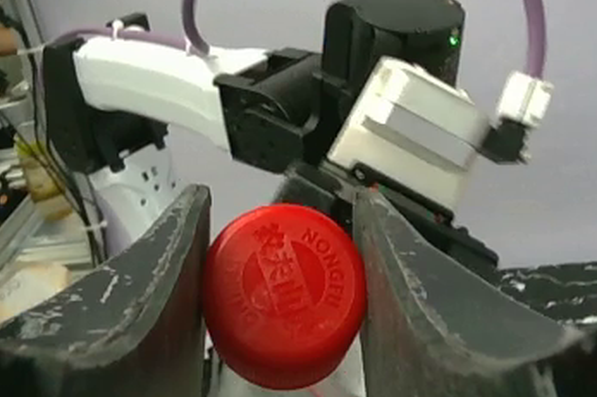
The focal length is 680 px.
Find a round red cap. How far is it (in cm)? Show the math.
Position in the image: (284, 294)
Edge pixels: (264, 389), (302, 207)
Span in the image = √((302 − 264)² + (389 − 207)²) = 186 px
Real span ≈ 3.3 cm
Distance = focal length × real span / span in the image = 680 × 3.3 / 186 = 12.1 cm
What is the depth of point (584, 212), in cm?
89.0
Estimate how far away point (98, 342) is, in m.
0.068
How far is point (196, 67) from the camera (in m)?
0.458
